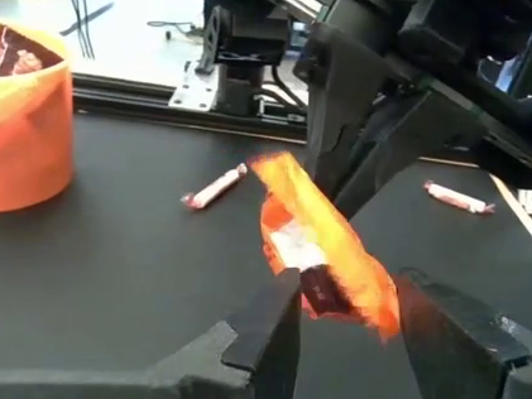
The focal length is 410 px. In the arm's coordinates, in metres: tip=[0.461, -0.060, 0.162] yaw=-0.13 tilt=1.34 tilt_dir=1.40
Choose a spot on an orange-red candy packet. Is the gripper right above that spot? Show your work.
Orange-red candy packet: pixel (311, 241)
Spot straight below the gripper: (348, 292)
Error right in the image ≈ -0.011 m
Error up in the image ≈ 0.012 m
Image right, in the arm's axes = (cos(yaw), sin(yaw)) = (cos(-0.13), sin(-0.13)) = (0.992, -0.130)
Image up, in the arm's axes = (-sin(yaw), cos(yaw)) = (0.130, 0.992)
Move = error right · image right + error up · image up = -0.011 · (0.992, -0.130) + 0.012 · (0.130, 0.992) = (-0.009, 0.013) m
Goal = tip + move = (0.461, -0.060) + (-0.009, 0.013) = (0.452, -0.047) m
Length of the move = √((-0.009)² + 0.013²) = 0.016 m
Lined up (within 0.02 m)? 0.016 < 0.02, so yes
